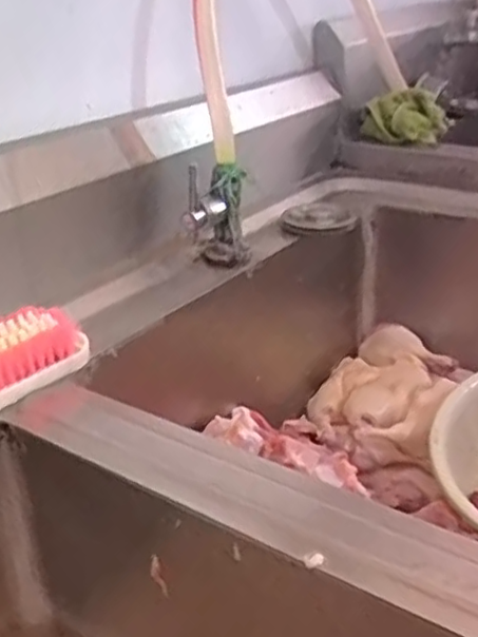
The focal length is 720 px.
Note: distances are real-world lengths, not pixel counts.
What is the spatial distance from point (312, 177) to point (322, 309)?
0.197 meters

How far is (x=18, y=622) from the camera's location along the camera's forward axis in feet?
1.832

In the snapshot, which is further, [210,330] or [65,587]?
[210,330]

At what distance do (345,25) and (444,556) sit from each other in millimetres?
745

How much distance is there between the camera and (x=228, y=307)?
0.746 metres

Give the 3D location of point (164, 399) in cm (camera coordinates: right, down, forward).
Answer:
(-7.3, 7.9, 70.4)

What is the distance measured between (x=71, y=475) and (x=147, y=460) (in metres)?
0.060

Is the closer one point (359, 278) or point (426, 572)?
point (426, 572)

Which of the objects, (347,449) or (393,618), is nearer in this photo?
(393,618)

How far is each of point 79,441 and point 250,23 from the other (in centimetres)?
65.5

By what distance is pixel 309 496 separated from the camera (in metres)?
0.408

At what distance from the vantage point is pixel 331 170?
99.4 cm

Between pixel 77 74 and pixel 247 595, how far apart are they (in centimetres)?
48.7

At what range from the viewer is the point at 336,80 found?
0.994m

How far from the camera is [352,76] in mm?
979

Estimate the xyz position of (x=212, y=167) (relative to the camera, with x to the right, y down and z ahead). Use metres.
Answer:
(-0.025, -0.146, 0.708)

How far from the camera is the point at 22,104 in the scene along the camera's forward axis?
643 mm

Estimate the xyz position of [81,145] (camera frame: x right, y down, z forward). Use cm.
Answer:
(-13.4, -14.7, 62.5)

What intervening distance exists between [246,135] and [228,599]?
1.901 ft

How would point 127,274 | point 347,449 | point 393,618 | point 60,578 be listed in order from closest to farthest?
point 393,618 < point 60,578 < point 127,274 < point 347,449

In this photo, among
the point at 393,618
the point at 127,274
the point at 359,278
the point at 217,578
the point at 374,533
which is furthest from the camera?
the point at 359,278

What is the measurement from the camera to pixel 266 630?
413 mm

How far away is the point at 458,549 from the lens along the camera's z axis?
1.192ft
